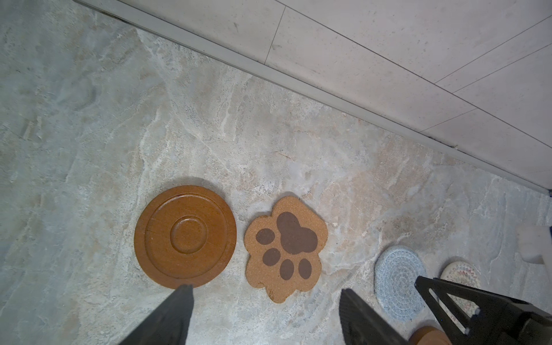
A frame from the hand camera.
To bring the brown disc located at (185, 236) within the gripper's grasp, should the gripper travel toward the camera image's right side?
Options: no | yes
no
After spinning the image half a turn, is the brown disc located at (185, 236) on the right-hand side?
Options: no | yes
yes
